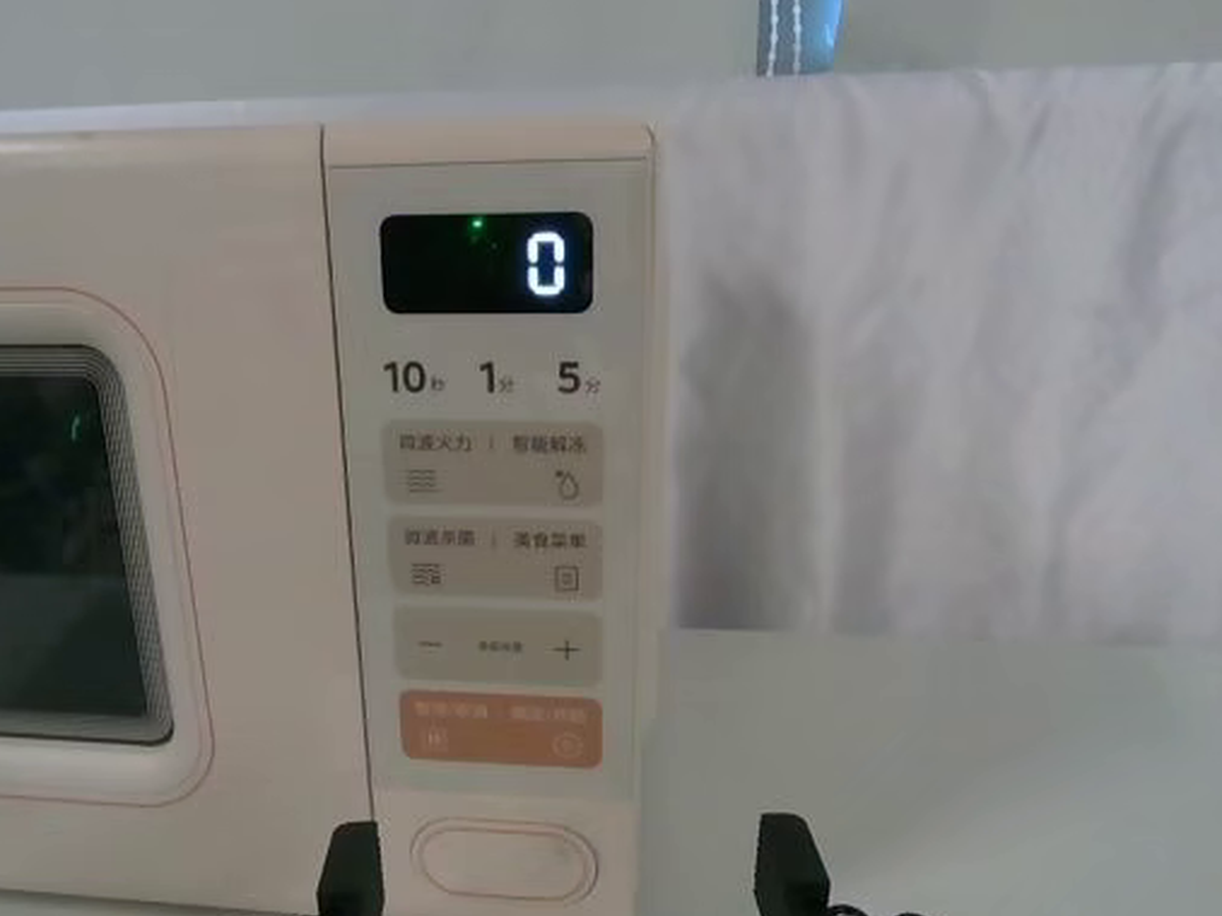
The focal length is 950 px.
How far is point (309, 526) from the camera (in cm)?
26.7
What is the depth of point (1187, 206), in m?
0.533
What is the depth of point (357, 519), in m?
0.264
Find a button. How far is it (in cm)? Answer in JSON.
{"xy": [509, 859], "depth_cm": 29.5}
